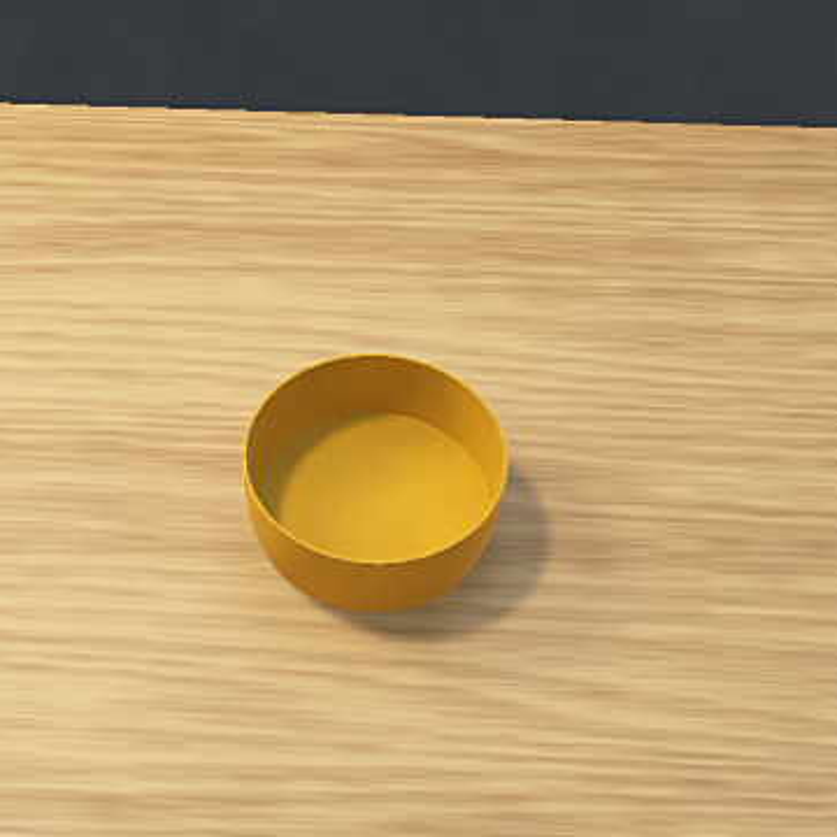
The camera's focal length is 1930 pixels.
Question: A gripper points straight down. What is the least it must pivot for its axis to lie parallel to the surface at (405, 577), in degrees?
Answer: approx. 2°

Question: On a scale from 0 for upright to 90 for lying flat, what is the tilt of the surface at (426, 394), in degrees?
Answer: approx. 4°

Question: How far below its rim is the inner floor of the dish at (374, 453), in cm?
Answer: approx. 4.0 cm

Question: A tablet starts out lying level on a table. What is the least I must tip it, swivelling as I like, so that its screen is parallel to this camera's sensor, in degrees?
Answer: approx. 39°

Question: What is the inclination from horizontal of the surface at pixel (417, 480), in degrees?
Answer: approx. 0°

